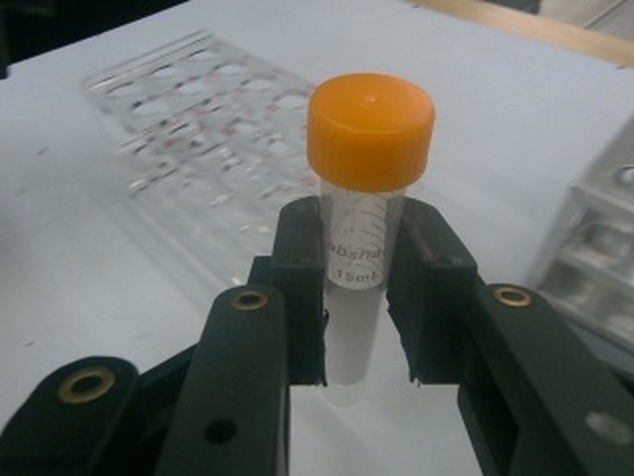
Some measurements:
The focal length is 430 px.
- camera to the tube located at (361, 189) distance pls
In cm, please. Round it. Leave out the unit.
= 7
- camera to the spot at pixel (403, 74) distance pls
In cm, please. Round it. Leave out the unit.
= 35
- camera to the spot at pixel (102, 189) distance pls
In cm, please. Round it. Leave out the unit.
= 27
- camera to the spot at pixel (66, 96) distance pls
In cm, please. Round it. Leave out the unit.
= 35
